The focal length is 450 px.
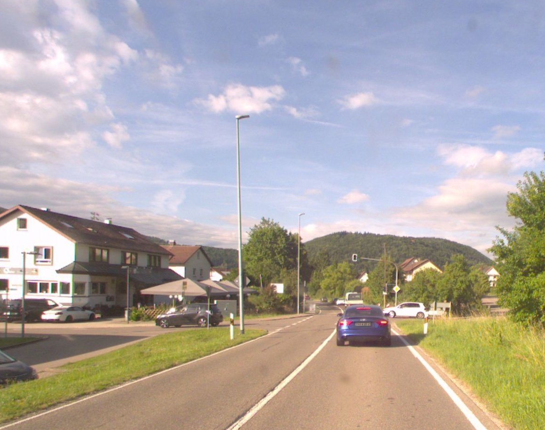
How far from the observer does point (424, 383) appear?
7290 millimetres

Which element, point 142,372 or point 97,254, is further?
point 97,254

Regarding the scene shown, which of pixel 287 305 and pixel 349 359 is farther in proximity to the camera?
pixel 287 305

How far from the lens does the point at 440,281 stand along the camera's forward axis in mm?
43750

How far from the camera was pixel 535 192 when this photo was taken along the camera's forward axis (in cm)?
1490

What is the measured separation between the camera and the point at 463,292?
42.4 meters

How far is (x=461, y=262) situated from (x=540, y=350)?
3617 centimetres

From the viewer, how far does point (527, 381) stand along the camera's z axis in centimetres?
575

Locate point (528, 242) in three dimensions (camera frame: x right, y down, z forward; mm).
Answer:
(8147, 717, 13077)

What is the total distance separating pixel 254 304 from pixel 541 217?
39091 mm

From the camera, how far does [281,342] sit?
649 inches

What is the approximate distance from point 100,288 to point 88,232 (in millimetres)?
5777

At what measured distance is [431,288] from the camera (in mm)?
43538

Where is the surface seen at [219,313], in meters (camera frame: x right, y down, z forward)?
(-3.34, 6.57, 31.40)

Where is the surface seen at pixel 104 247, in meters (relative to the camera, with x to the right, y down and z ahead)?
(-15.97, 3.52, 50.43)

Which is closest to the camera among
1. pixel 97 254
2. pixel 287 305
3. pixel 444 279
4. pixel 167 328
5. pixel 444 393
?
pixel 444 393

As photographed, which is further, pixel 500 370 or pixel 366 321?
pixel 366 321

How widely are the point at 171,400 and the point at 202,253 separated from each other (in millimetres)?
68786

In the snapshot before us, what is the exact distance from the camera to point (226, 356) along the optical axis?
41.9 feet

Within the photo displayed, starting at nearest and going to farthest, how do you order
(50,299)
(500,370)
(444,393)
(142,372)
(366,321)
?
1. (444,393)
2. (500,370)
3. (142,372)
4. (366,321)
5. (50,299)

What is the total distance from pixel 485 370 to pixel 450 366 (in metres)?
1.38

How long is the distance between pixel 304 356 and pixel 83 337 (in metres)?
20.0

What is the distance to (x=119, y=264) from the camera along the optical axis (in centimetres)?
5257
